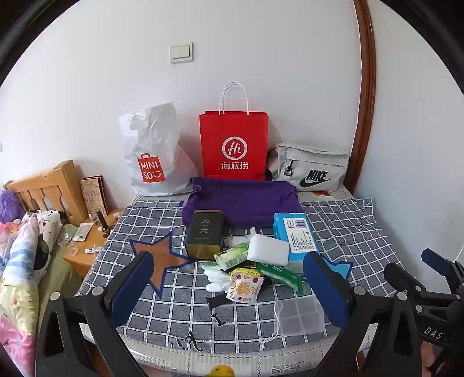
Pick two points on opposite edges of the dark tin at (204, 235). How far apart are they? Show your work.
True span ≈ 8.4 cm
Edge pixels: (186, 234), (222, 236)
Apparent span = √((222 - 186)² + (236 - 234)²) = 36 px
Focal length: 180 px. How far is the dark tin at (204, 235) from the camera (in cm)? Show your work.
Distance from the camera = focal length × true span / apparent span = 180 × 8.4 / 36 = 42.0 cm
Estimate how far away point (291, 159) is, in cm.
61.7
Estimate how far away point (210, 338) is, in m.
0.25
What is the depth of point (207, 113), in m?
0.56
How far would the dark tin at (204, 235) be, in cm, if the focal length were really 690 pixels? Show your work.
Distance from the camera = focal length × true span / apparent span = 690 × 8.4 / 36 = 161.0 cm
